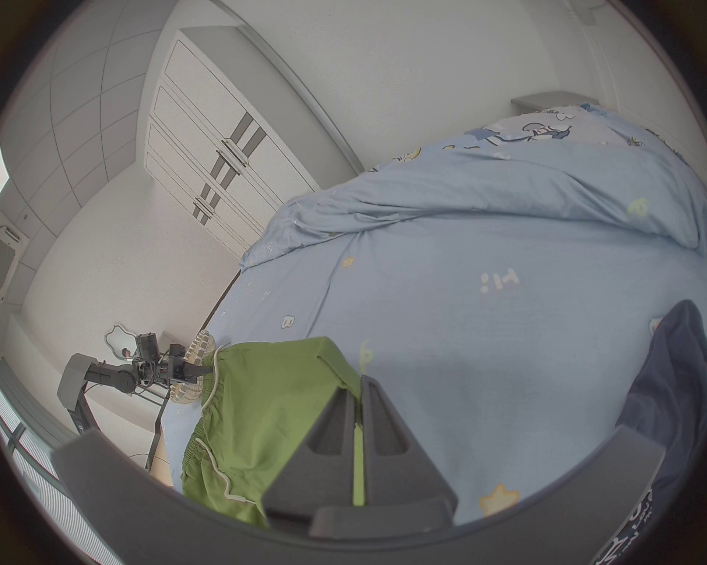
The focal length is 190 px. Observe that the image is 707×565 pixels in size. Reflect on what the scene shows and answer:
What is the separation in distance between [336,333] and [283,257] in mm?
533

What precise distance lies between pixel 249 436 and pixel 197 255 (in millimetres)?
2527

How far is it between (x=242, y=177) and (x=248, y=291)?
89.4cm

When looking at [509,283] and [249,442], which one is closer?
[509,283]

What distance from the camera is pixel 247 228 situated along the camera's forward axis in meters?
1.523

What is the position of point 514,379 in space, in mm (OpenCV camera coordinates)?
(152, 91, 133)

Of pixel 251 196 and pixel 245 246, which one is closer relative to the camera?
pixel 251 196

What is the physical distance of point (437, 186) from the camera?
311mm

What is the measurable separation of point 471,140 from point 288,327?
0.739 m

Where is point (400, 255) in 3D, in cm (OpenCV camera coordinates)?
(8.9, -5.1, 34.2)

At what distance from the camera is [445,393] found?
166mm

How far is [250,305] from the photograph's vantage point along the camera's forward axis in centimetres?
62.9

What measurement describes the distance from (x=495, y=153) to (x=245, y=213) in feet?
5.350

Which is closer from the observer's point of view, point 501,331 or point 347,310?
point 501,331

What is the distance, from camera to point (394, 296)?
0.950ft

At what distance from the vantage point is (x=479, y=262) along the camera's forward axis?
23.4 centimetres

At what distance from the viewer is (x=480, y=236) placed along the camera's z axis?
0.847ft

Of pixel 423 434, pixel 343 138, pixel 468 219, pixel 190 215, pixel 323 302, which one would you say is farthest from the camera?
pixel 190 215

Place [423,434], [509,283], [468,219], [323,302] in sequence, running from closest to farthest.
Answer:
[423,434]
[509,283]
[468,219]
[323,302]

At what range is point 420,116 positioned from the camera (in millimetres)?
925

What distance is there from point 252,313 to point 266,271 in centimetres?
25.4

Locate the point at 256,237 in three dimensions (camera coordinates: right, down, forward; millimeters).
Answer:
(-873, -413, 1596)

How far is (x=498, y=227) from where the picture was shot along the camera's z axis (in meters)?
0.246
